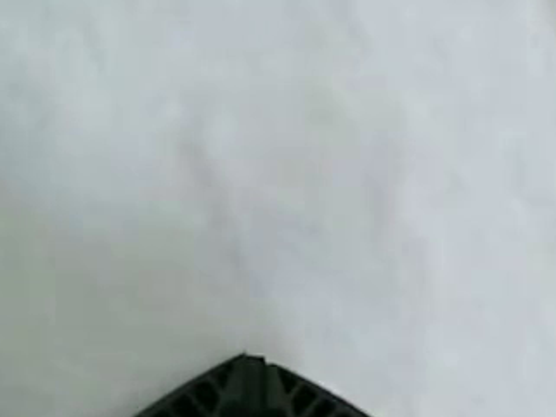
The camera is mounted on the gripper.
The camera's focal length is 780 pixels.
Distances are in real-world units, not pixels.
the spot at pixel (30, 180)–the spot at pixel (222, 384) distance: 4.3 cm
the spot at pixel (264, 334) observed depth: 12.2 cm
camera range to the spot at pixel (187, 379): 12.3 cm
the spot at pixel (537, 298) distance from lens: 11.8 cm
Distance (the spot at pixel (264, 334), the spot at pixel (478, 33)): 5.6 cm
